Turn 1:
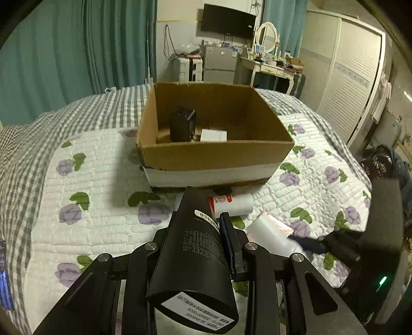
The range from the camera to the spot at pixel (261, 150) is 20 cm.
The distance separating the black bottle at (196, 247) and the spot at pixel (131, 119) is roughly 36 cm.
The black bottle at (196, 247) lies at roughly 7 cm from the camera.
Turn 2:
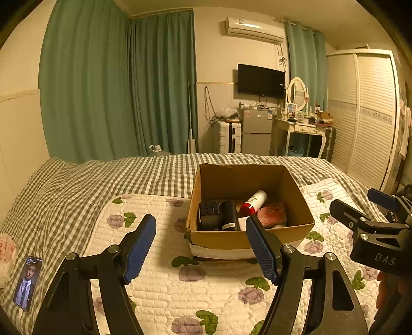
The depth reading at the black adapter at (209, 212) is 31 cm.
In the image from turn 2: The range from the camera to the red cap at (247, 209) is 35 cm.
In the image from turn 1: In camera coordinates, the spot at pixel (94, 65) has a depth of 131 cm.
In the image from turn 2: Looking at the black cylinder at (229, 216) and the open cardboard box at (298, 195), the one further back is the black cylinder.
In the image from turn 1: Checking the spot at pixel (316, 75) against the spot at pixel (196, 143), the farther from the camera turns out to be the spot at pixel (316, 75).
